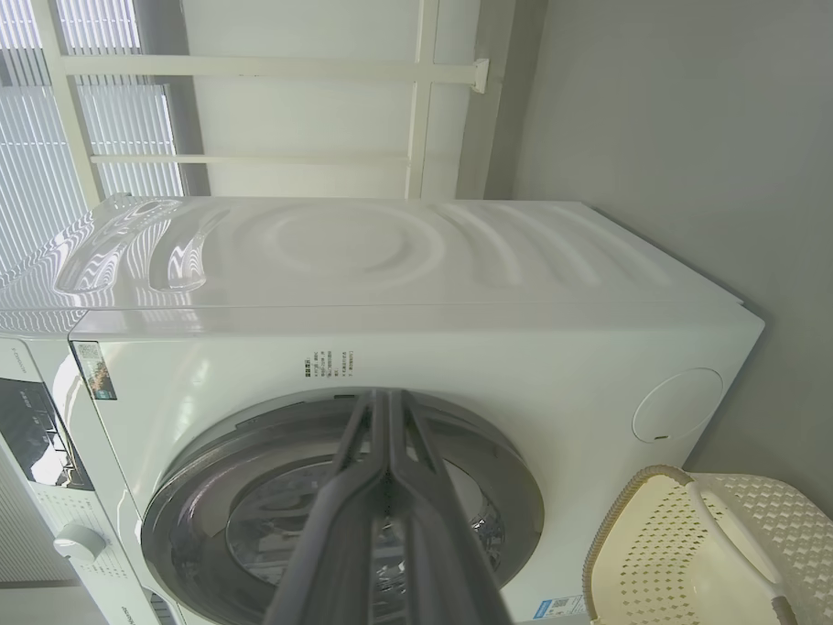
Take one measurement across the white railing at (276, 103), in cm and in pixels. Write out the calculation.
Physical size ≈ 92.5 cm
Endpoints: (56, 103), (429, 103)
Size in pixels = 429 - 56 = 373 px
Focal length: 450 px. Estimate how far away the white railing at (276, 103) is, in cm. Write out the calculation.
Depth = focal length * physical size / size in pixels = 450 * 92.5 / 373 = 111.6 cm
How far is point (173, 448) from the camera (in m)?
0.478
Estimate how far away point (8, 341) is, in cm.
40.7
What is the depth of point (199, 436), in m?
0.467
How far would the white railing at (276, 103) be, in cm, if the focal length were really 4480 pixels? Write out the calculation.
Depth = focal length * physical size / size in pixels = 4480 * 92.5 / 373 = 1111.0 cm
